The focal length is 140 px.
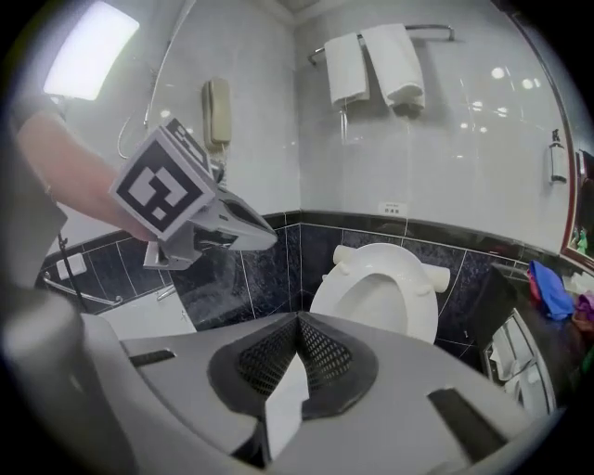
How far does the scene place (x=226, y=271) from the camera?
0.435 m

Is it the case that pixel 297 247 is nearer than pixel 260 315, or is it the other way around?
pixel 260 315

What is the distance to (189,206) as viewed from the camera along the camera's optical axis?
0.093m

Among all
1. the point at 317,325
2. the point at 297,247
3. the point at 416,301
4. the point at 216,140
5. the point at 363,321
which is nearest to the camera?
the point at 317,325

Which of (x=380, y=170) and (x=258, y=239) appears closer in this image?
(x=258, y=239)

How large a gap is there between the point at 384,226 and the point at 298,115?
2.060 ft

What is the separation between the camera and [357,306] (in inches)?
13.91

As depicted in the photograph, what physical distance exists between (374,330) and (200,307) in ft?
1.629

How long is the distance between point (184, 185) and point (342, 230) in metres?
0.551

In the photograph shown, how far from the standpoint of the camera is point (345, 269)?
35.0 cm

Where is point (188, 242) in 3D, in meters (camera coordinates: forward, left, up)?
(0.118, 0.108, -0.004)

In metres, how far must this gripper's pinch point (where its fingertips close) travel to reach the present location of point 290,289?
0.681

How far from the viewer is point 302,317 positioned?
3.85 inches

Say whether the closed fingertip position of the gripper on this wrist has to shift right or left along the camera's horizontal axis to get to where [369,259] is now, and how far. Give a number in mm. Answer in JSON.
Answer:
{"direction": "right", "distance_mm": 178}

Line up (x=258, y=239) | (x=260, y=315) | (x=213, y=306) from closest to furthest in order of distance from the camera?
(x=258, y=239), (x=213, y=306), (x=260, y=315)

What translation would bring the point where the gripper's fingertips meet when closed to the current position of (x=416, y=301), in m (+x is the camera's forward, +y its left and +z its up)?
(0.133, -0.267, -0.084)

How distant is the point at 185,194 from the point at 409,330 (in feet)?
1.452

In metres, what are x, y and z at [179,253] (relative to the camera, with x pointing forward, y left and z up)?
(0.116, 0.119, -0.015)

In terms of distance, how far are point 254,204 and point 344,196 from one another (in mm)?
344

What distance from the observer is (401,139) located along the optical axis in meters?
0.339

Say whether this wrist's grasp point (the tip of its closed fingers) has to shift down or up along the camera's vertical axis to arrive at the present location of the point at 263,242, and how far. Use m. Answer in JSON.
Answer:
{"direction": "up", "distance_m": 0.048}

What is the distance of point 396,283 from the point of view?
268 mm

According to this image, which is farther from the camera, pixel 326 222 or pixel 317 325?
pixel 326 222

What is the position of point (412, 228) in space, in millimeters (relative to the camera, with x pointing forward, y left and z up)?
(395, -385, 34)

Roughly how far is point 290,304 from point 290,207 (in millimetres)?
550

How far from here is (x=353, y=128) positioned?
423 mm

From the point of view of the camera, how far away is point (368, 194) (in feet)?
1.524
